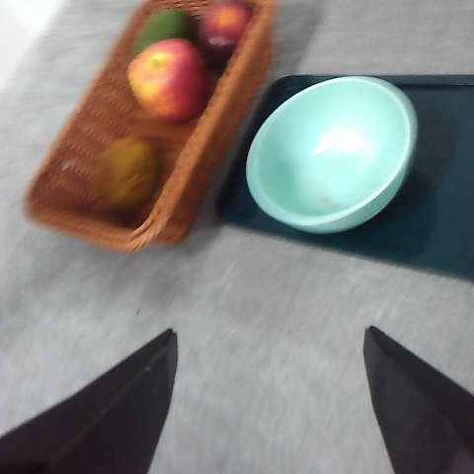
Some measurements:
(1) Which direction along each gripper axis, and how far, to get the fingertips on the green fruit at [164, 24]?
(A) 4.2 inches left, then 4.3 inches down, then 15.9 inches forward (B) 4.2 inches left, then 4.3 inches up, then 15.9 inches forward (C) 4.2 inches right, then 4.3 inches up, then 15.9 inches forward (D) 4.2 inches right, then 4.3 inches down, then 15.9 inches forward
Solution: B
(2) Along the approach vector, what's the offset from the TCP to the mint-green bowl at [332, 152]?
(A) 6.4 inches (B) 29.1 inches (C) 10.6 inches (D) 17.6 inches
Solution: C
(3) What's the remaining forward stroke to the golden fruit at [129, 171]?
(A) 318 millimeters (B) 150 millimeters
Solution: A
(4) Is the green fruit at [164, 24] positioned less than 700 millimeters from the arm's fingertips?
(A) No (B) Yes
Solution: B
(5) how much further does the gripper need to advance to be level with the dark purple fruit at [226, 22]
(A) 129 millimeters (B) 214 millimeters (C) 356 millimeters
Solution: C
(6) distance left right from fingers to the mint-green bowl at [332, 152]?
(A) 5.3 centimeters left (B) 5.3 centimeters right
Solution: B
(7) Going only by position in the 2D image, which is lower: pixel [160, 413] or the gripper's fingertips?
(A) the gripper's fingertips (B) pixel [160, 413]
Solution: B
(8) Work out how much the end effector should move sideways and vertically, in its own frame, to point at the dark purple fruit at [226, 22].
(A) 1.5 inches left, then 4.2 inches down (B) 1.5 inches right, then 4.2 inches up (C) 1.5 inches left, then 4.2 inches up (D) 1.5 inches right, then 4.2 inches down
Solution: C
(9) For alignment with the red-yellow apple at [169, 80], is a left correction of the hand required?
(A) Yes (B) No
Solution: A
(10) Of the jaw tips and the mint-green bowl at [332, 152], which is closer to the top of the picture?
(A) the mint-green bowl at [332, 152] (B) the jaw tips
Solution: A
